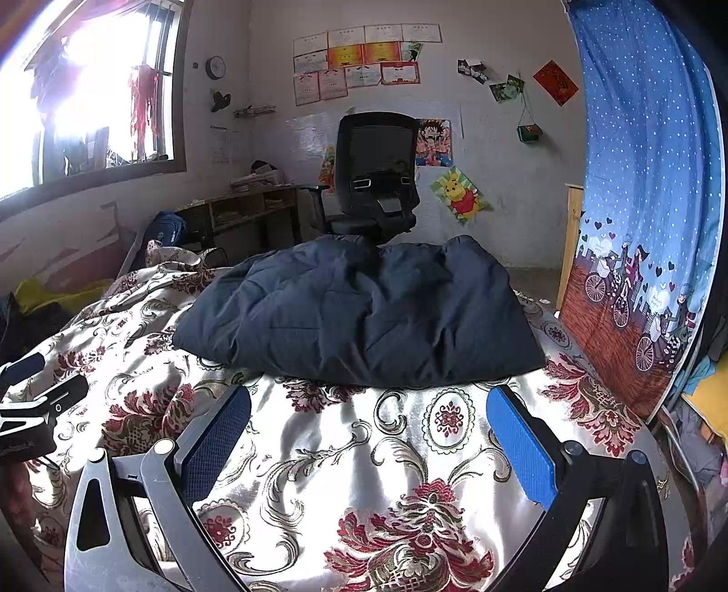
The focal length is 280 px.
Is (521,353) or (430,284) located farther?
(430,284)

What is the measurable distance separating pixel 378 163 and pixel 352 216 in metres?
0.281

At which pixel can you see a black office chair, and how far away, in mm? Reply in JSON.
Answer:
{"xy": [377, 177], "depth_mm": 1156}

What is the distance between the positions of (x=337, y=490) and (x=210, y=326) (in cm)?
28.0

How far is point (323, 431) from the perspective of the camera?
29.7cm

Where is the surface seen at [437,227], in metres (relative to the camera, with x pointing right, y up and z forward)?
(0.512, 0.571, 1.983)

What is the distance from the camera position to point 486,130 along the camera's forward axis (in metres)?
1.604

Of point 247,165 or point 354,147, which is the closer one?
point 354,147

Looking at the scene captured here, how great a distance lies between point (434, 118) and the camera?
1.633 metres

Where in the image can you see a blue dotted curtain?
(646, 182)

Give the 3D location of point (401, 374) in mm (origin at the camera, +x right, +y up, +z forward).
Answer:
(38, -79, 308)

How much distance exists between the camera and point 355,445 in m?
0.280

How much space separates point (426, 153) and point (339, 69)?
94.8 centimetres

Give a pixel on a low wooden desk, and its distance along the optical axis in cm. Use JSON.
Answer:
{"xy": [245, 209], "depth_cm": 135.3}

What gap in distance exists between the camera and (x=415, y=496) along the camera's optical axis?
21.6cm

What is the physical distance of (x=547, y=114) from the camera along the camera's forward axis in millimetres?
1433

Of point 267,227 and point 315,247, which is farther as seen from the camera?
point 267,227

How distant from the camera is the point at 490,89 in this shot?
144.7cm

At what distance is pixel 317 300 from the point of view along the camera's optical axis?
346 mm

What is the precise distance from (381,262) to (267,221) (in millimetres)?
1988
